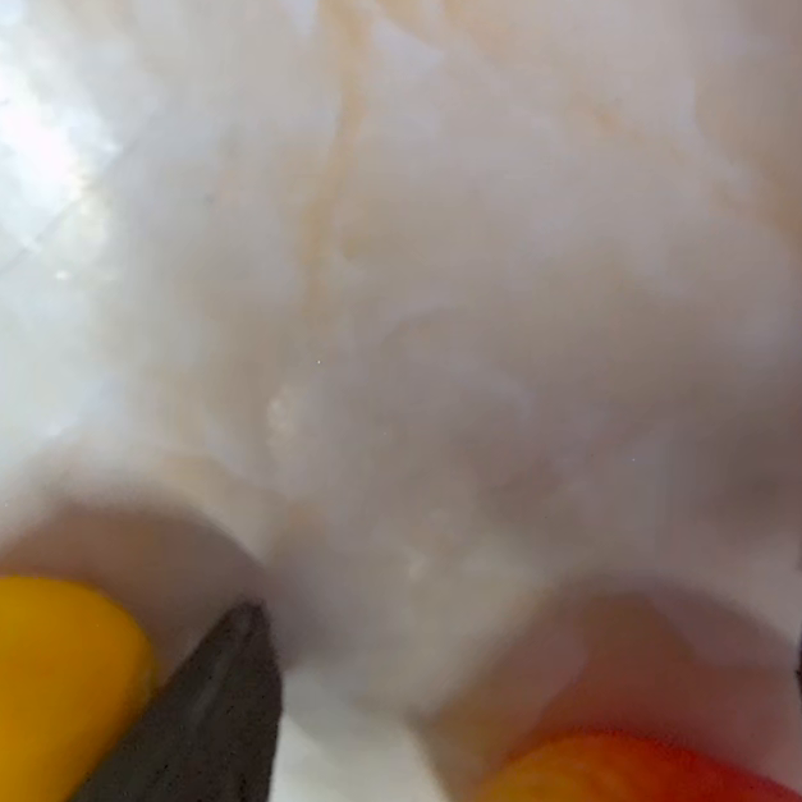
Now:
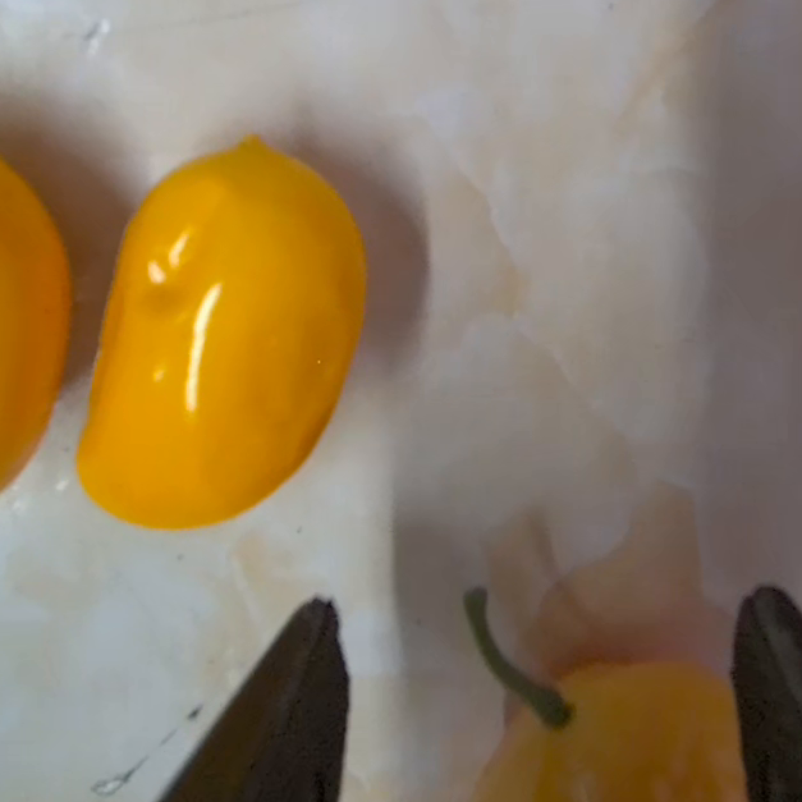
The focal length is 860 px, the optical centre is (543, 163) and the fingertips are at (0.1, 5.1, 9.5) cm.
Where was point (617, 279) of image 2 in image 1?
[416, 453]
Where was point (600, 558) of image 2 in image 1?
[515, 694]
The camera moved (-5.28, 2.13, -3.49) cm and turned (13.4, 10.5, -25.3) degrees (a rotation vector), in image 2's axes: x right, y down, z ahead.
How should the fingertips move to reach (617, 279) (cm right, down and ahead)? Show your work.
Same point in image 1: (416, 453)
Lens distortion: small
With the camera's turn undone = (416, 453) rotated by (-13.4, -10.5, 25.3) degrees = (46, 582)
Shift in x = 46 - 617 = -571 px
Pixels from centre = 46 - 543 = -497 px
Depth = (focal length * move right - pixels from centre * move ahead) / shift = (860 * (-5.28) - (-497) * (-3.49)) / (-571) = (-4540.8 - 1734.53) / (-571) = -6275.33 / (-571) = 11.0 cm
Right of the camera = (x - centre x) * depth / focal length = (617 - 543) * 11.0 / 860 = 0.9 cm
Down from the camera = (y - centre y) * depth / focal length = (279 - 163) * 11.0 / 860 = 1.5 cm
From the fingertips = (right, down, depth) - fingertips = (0.9, 1.5, 11.0) - (0.1, 5.1, 9.5) = (0.8, -3.6, 1.5) cm
Between the fingers? no
